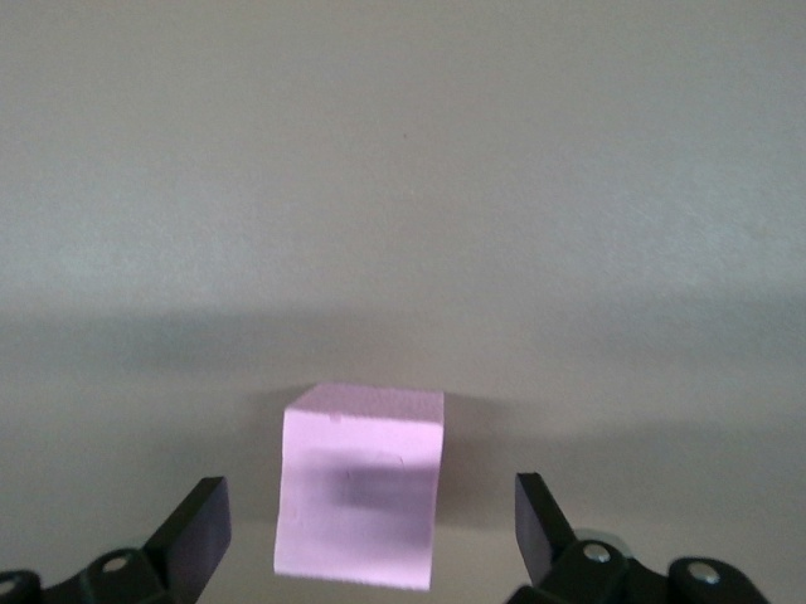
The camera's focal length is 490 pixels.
- Please give the horizontal and the vertical move that line up the jaws with the pink block at (363, 485). (in cm)
= left by 0.5 / down by 0.9
- The pink block at (363, 485) — how far ahead of the fingertips along the approach axis in cm?
= 1.5
